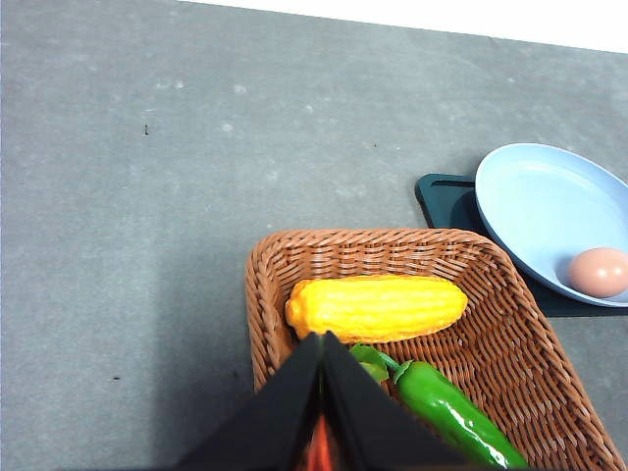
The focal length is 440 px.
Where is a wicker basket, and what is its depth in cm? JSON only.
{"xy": [510, 295], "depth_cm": 32.1}
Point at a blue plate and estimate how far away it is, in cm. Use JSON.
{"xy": [535, 201], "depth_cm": 48.6}
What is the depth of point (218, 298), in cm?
33.8
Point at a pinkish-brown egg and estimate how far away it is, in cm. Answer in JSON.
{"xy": [599, 272], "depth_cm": 39.0}
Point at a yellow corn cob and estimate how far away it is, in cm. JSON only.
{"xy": [378, 307], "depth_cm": 29.1}
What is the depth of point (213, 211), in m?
0.39
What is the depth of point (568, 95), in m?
0.68
